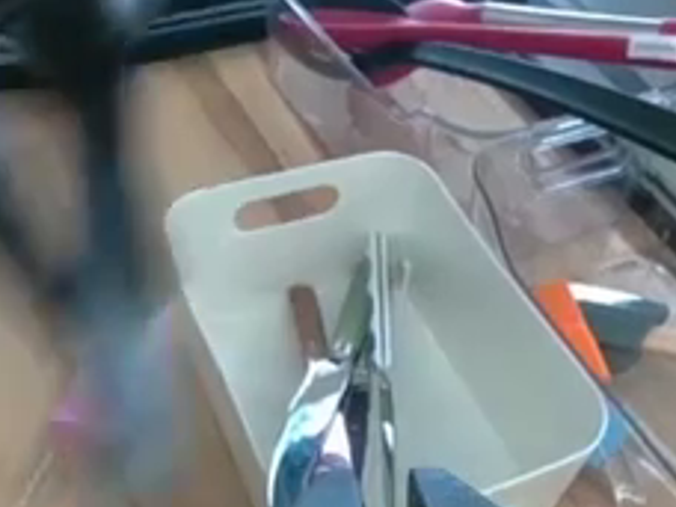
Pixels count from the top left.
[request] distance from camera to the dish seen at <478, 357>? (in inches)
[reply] 18.7
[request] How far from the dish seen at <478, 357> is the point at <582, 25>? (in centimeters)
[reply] 19.8
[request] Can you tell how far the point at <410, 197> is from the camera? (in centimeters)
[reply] 50.1
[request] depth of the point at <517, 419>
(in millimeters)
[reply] 453
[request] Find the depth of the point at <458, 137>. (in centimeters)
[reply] 63.6
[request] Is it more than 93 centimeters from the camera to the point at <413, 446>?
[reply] no
